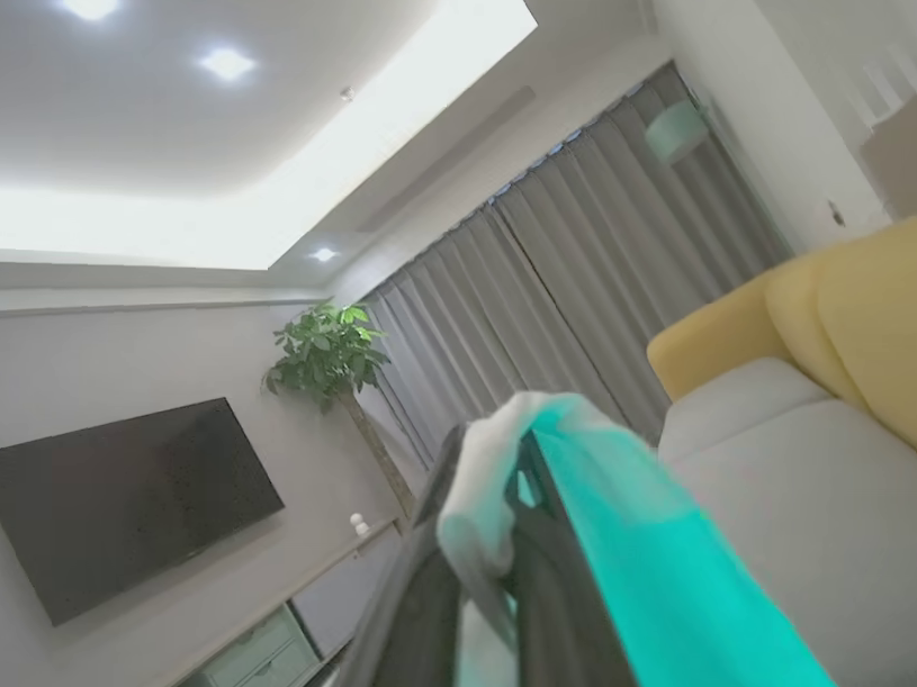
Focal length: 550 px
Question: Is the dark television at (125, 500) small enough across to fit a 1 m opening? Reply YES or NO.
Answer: YES

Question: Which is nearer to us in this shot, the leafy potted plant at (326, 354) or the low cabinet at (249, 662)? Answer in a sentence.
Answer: In the depth comparison of the leafy potted plant at (326, 354) and the low cabinet at (249, 662), the closer one is the low cabinet.

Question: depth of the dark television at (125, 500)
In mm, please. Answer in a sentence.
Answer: The camera sees the dark television at (125, 500) at a depth of 2390 mm.

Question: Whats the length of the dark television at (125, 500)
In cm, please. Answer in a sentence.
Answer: Physically, the dark television at (125, 500) is about 117.3 cm in length.

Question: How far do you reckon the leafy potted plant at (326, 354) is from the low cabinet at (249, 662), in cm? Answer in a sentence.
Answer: A straight line from the leafy potted plant at (326, 354) to the low cabinet at (249, 662) would be 201.3 cm long.

